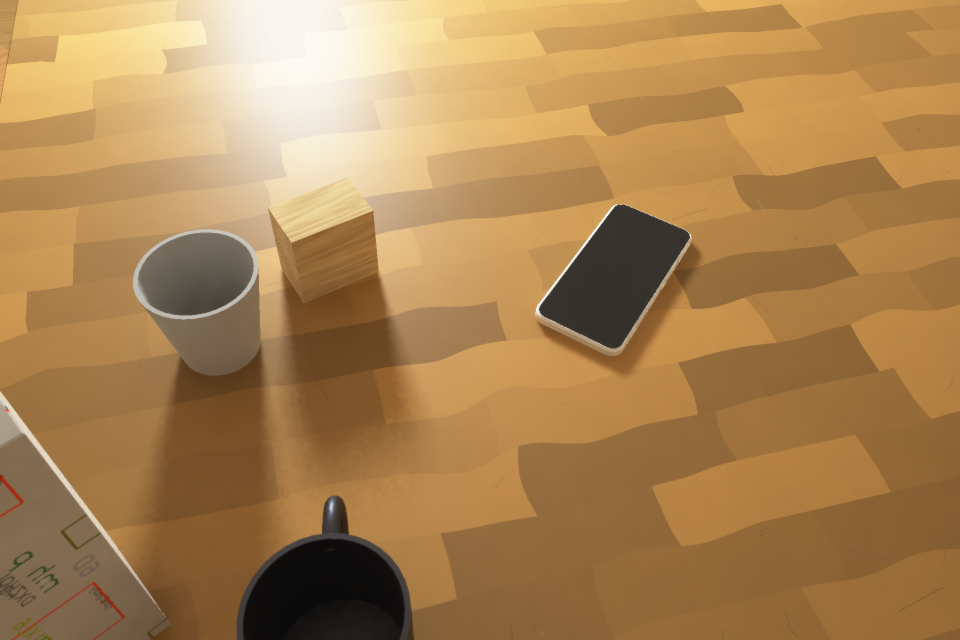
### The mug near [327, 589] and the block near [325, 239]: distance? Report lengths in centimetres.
25 centimeters

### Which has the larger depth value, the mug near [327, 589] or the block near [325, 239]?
The block

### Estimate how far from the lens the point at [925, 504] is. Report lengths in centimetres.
53 centimeters

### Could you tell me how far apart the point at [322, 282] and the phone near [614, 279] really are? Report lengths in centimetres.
23 centimeters

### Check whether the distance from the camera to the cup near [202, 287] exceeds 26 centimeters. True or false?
True

